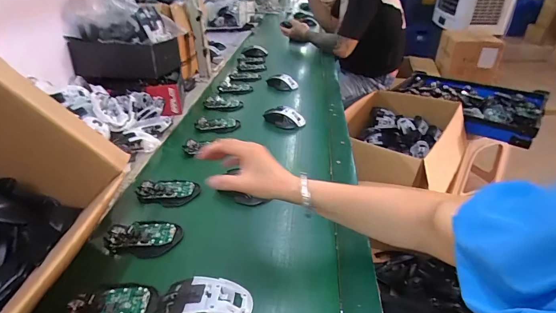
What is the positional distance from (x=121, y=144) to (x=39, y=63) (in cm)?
35.0

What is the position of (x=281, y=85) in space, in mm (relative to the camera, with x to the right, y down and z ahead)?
(11, -237, 1066)

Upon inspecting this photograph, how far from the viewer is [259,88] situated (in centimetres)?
106.6

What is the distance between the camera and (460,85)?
1.646 m

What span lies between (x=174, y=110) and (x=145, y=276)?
551 mm

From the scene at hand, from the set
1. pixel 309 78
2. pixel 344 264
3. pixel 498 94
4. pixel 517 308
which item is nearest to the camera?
pixel 517 308

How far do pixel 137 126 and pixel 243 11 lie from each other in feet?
4.704

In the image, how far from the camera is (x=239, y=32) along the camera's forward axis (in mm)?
2011

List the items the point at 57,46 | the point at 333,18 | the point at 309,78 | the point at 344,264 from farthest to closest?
the point at 333,18
the point at 309,78
the point at 57,46
the point at 344,264

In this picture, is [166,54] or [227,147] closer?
[227,147]

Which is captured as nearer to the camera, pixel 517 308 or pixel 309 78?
pixel 517 308

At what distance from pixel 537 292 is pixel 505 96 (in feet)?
5.057

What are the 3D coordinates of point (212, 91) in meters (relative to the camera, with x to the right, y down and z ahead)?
(-0.218, -0.215, 1.060)

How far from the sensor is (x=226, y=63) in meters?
1.328

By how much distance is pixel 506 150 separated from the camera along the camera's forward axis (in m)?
1.555

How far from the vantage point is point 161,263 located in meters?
0.476

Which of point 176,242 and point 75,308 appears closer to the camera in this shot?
point 75,308

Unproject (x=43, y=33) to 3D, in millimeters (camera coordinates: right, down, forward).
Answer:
(-586, -308, 807)

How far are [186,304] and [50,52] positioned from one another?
0.789m

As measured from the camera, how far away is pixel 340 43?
1427 mm

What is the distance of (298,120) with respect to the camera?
0.831m

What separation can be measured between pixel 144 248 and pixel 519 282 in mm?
466

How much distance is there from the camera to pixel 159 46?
2.924 feet
